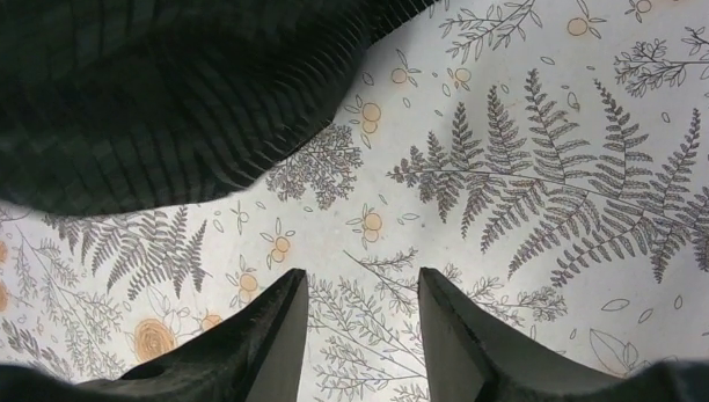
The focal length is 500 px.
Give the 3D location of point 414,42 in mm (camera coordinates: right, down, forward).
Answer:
(31, -82, 262)

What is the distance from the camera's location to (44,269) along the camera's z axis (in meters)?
0.395

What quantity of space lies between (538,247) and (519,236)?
0.010m

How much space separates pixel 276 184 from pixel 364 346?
0.109 m

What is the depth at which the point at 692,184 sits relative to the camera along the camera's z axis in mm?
218

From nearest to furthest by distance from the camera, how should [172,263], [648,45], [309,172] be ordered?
[648,45], [309,172], [172,263]

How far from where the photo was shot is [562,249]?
0.242 m

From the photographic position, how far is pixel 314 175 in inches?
11.51

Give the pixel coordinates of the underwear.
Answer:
(124, 51)

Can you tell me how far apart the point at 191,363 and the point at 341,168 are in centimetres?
21.1

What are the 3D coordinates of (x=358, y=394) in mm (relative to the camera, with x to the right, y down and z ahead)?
(2, 115, 293)

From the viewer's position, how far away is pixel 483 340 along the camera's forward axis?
0.089 m

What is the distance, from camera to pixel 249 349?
0.086m

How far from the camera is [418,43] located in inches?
10.29

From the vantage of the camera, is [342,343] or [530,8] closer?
[530,8]

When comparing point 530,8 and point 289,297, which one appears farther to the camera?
point 530,8

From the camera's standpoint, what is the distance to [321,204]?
0.958 ft
